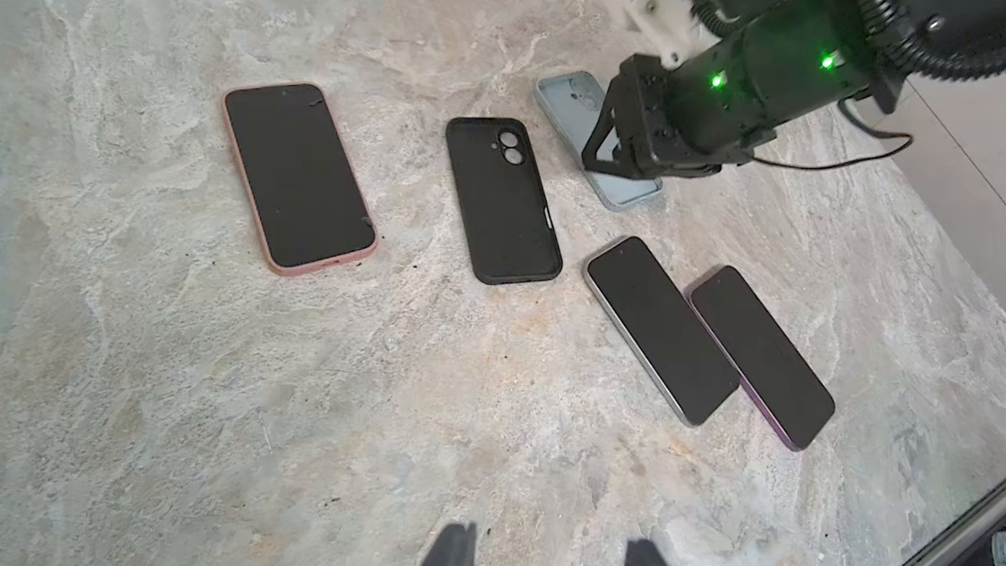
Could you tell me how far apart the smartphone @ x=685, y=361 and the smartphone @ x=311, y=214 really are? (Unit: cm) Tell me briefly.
I get 30.2 cm.
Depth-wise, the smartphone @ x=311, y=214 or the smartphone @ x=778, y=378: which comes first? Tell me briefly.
That's the smartphone @ x=311, y=214.
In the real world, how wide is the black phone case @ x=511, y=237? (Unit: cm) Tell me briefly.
roughly 7.6 cm
